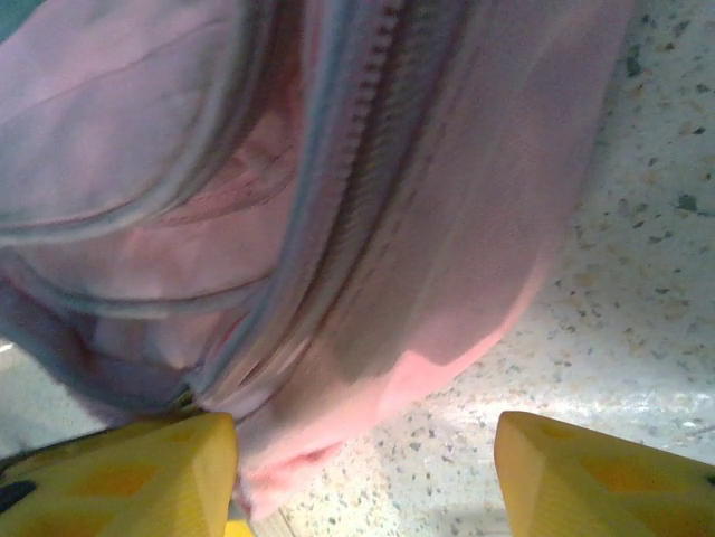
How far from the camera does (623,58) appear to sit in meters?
0.092

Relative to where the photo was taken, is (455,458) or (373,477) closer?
(455,458)

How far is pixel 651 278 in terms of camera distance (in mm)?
101

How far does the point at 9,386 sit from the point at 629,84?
1.754 ft

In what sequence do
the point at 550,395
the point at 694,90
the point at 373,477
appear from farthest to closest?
the point at 373,477, the point at 550,395, the point at 694,90

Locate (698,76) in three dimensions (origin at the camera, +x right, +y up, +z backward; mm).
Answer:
(68, 39, -87)

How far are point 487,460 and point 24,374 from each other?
41.7cm

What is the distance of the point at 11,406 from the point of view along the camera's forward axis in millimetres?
437

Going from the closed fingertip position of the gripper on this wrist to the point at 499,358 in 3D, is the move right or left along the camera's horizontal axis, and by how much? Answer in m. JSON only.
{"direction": "right", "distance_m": 0.040}

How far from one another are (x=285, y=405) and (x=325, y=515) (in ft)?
0.385

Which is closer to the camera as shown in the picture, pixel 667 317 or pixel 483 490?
pixel 667 317

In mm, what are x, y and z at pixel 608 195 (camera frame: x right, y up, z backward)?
(58, 18, -101)

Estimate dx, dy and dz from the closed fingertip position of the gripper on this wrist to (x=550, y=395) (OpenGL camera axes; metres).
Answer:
(0.052, 0.000, -0.029)

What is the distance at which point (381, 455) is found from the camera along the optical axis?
165 mm

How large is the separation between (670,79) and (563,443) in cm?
7.6

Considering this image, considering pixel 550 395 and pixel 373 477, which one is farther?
pixel 373 477

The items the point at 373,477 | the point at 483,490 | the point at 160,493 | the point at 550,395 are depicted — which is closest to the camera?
the point at 160,493

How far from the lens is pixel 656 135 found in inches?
3.66

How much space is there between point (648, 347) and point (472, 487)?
75mm

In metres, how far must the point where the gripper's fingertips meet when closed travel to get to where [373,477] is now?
0.091

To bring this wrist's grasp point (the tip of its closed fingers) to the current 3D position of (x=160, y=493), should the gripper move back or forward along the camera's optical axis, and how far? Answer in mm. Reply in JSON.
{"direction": "back", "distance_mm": 32}

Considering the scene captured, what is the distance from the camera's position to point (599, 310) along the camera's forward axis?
4.29 inches

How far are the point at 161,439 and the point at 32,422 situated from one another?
1.459 feet

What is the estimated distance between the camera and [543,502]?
71 millimetres

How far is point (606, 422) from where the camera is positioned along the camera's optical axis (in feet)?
0.380

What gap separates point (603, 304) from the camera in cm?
10.8

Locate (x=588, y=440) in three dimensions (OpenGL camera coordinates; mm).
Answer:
(39, -29, -75)
